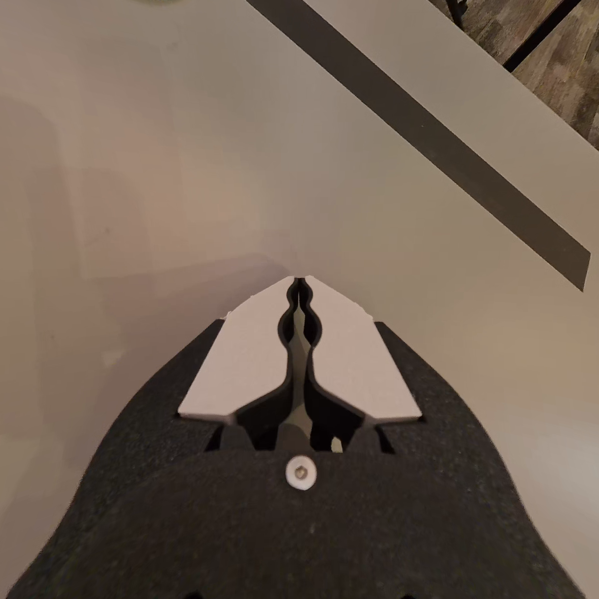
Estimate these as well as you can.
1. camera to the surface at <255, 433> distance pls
roughly 2.8 inches
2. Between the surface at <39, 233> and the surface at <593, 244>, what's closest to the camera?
the surface at <39, 233>
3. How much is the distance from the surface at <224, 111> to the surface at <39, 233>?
roughly 5.2 inches
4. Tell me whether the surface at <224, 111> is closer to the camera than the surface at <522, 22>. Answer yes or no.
yes
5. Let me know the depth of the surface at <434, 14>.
roughly 10.4 inches
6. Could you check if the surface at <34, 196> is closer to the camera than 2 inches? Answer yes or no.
no
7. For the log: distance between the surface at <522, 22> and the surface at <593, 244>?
roughly 115.8 inches
